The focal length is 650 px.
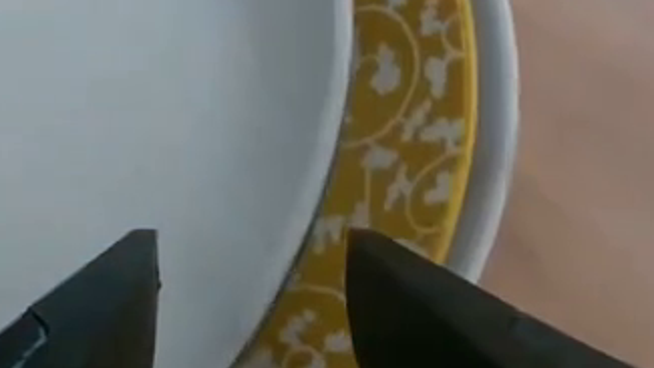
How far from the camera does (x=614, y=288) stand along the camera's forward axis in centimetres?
16.4

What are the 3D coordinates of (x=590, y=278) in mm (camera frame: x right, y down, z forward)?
(59, 21, 164)

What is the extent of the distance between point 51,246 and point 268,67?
0.063 metres

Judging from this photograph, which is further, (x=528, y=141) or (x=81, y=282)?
(x=528, y=141)

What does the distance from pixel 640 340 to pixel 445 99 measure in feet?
0.239

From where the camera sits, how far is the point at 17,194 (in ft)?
0.473

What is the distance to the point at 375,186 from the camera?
137 millimetres

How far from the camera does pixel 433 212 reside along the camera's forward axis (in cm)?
13.2

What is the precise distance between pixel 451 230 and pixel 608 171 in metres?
0.056

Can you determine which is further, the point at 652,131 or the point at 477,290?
the point at 652,131

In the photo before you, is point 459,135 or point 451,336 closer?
point 451,336

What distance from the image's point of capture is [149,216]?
13.7 cm

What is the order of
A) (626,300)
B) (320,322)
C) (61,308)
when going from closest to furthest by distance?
(61,308) < (320,322) < (626,300)

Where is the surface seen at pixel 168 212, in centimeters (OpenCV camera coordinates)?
(-3.4, 0.6, 13.6)

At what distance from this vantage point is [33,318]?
6.9 cm

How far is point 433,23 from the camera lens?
140mm

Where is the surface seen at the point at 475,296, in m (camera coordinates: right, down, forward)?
(0.018, 0.014, 0.085)

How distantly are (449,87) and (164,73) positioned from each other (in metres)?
0.061

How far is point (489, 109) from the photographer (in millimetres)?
141

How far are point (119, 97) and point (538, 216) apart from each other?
103 millimetres

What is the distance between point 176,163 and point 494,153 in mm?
66

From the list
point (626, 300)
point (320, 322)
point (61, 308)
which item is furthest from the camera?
point (626, 300)

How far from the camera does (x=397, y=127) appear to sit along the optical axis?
0.455ft
